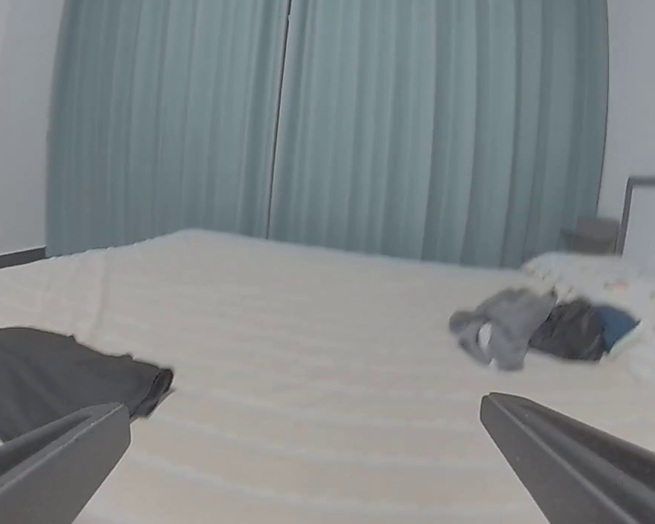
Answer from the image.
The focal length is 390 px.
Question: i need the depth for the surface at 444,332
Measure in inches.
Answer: 33.1 in from the camera.

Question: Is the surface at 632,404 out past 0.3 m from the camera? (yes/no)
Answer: Yes.

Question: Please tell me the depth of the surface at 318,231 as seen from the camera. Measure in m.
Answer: Roughly 1.933 m.

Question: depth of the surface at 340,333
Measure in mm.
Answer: Estimated at 783 mm.

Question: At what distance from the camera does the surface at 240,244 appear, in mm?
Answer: Approximately 1559 mm.

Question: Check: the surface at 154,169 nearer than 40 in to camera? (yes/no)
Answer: No.

